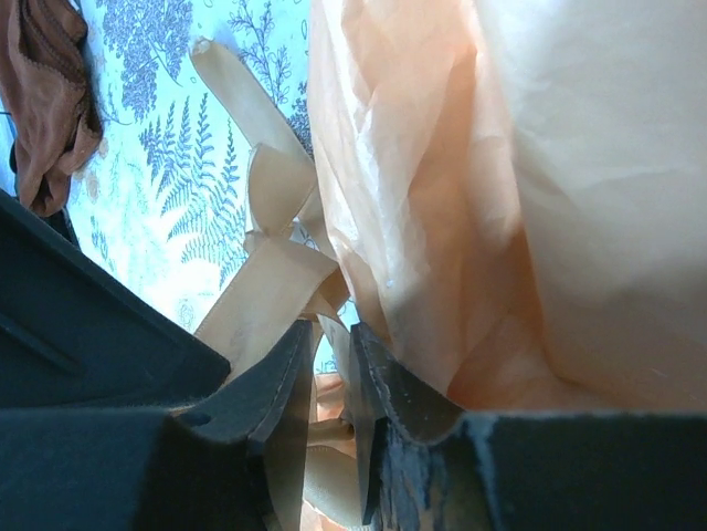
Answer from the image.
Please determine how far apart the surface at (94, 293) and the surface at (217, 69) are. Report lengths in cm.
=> around 17.8 cm
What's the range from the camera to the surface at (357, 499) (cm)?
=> around 14.0 cm
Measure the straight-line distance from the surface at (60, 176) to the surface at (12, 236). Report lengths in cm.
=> around 35.4 cm
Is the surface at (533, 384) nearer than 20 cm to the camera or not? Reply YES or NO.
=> YES
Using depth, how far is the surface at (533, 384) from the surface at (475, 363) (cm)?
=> around 1.9 cm
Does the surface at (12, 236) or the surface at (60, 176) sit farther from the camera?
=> the surface at (60, 176)
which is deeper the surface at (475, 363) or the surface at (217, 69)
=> the surface at (217, 69)
